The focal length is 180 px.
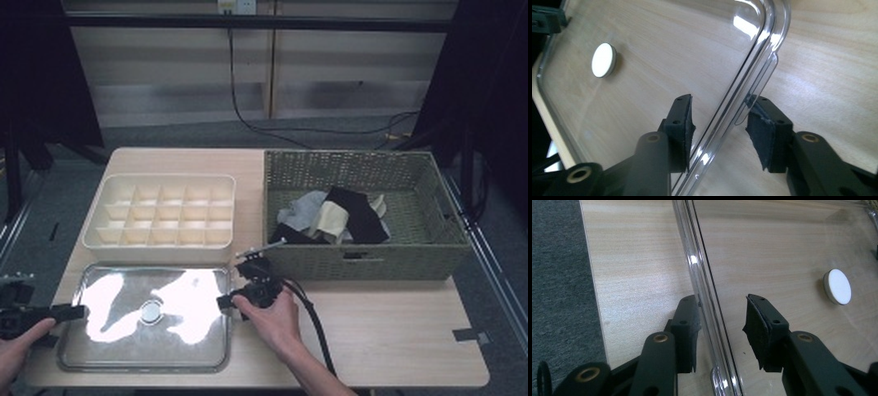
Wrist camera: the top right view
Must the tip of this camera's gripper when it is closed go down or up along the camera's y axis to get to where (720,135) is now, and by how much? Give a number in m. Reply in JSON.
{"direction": "down", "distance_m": 0.019}

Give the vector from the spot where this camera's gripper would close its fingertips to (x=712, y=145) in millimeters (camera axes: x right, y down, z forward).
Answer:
(-3, 25, 5)

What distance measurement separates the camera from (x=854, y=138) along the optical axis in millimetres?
85

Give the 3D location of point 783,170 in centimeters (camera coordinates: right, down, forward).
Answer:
(3.3, 3.0, 7.3)

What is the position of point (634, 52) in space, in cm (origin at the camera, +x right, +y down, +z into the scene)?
(-6.9, -4.4, 17.4)

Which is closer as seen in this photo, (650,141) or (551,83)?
(650,141)

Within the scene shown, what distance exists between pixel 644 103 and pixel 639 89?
0.02m

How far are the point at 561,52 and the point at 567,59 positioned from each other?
2.5 cm

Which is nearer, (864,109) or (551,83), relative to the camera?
(864,109)

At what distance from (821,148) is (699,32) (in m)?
0.12

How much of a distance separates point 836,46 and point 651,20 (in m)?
0.15

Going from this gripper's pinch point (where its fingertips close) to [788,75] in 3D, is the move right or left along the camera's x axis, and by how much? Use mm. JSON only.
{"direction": "right", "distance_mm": 41}

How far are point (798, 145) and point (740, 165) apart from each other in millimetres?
52

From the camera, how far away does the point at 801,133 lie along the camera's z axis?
6.9cm

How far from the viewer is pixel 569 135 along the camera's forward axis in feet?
0.64

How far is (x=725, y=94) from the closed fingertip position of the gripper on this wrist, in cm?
1.3

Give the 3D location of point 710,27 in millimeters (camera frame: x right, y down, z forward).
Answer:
(4, -54, 137)

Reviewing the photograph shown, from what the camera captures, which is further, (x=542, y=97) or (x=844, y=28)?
(x=542, y=97)

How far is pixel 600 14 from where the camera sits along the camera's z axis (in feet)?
0.72

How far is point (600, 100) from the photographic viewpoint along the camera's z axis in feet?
0.61

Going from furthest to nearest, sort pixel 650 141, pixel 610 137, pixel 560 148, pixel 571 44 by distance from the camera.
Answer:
pixel 571 44, pixel 560 148, pixel 610 137, pixel 650 141

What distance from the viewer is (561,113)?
0.21 metres

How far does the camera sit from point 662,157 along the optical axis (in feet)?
0.19

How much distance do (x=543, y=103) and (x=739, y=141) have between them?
269 mm

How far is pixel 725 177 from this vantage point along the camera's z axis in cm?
11.0

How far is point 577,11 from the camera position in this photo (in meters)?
0.25

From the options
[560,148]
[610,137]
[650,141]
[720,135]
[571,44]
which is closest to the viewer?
[650,141]
